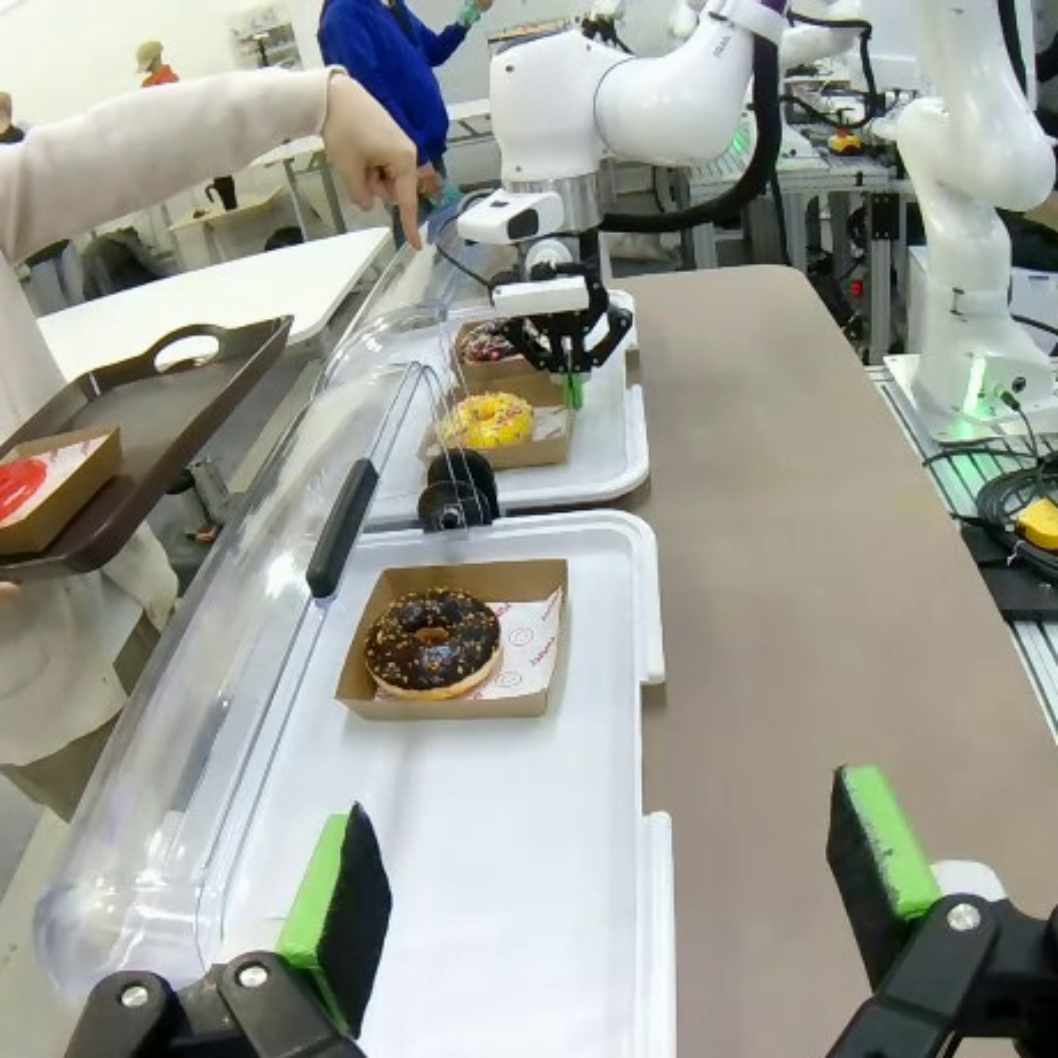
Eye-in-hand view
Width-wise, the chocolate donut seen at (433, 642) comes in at 4 inches.
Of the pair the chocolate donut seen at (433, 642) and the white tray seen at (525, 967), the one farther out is the chocolate donut.
